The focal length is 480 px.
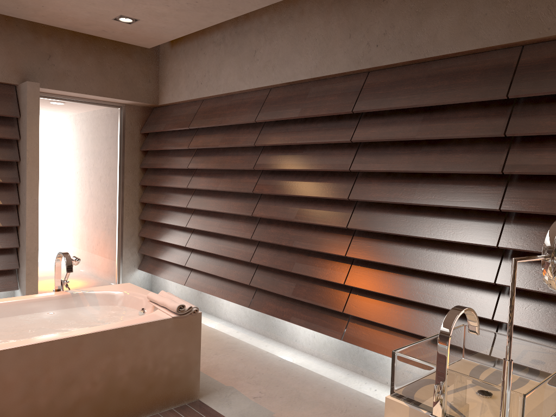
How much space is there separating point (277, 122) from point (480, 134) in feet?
5.54

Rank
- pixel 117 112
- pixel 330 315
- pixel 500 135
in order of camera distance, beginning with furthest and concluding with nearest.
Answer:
pixel 117 112 > pixel 330 315 > pixel 500 135

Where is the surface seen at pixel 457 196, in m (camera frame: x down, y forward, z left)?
(-0.06, 2.64, -0.98)

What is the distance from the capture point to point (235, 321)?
14.3 ft

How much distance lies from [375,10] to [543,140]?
1358 mm

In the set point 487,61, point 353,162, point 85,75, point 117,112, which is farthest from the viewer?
point 117,112

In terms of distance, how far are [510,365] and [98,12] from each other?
12.5 feet

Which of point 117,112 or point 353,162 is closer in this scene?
point 353,162

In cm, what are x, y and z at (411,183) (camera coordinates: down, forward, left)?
(-15, 289, -80)

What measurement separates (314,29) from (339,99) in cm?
60

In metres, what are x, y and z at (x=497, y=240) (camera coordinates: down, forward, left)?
(0.17, 2.47, -1.13)

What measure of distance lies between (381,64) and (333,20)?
0.56 m

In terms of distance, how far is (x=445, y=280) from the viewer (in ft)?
9.02

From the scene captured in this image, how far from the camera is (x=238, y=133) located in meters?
4.11

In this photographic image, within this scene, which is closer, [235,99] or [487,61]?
[487,61]

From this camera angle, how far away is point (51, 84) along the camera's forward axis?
4402mm

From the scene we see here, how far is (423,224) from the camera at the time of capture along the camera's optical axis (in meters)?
2.81

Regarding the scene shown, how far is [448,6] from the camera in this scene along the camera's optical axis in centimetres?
272

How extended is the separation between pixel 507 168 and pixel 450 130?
0.38 meters

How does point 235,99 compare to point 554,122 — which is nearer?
point 554,122

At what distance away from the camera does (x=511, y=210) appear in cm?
241

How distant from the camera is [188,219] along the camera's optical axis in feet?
15.3

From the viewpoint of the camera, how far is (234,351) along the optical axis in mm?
3502
